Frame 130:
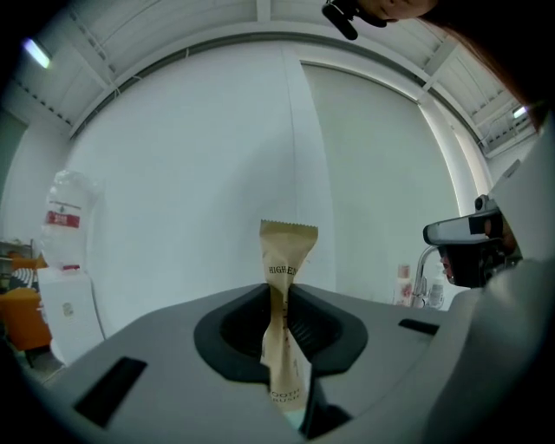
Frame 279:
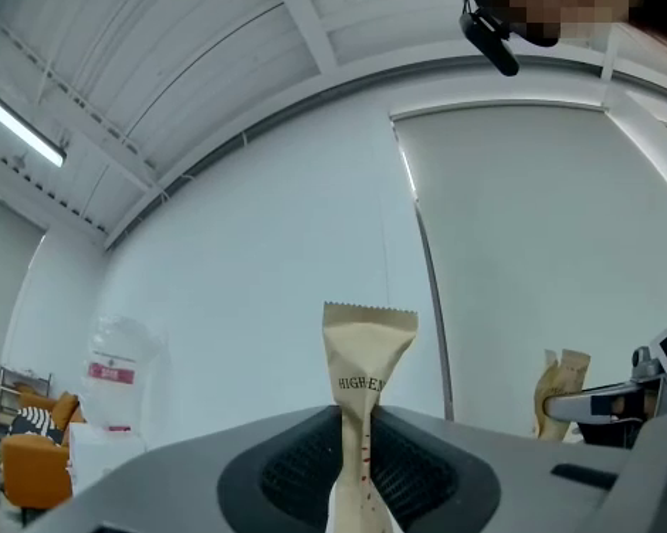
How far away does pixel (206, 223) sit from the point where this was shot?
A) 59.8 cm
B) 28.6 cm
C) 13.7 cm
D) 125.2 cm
D) 125.2 cm

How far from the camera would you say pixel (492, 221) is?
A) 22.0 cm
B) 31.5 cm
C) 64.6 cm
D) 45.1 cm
C) 64.6 cm

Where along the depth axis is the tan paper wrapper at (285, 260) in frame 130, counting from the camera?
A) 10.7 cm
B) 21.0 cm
A) 10.7 cm

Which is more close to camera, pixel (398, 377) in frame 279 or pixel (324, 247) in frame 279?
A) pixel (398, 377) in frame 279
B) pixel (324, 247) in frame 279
A) pixel (398, 377) in frame 279

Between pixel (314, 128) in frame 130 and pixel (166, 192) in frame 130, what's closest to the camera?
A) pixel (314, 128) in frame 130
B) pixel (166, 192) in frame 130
B) pixel (166, 192) in frame 130

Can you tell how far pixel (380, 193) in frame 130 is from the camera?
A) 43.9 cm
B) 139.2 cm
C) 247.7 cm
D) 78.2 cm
A) 43.9 cm

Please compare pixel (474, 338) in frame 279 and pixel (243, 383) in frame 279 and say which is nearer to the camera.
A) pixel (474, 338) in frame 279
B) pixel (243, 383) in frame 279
A) pixel (474, 338) in frame 279

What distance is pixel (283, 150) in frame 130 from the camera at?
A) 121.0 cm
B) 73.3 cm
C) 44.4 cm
C) 44.4 cm

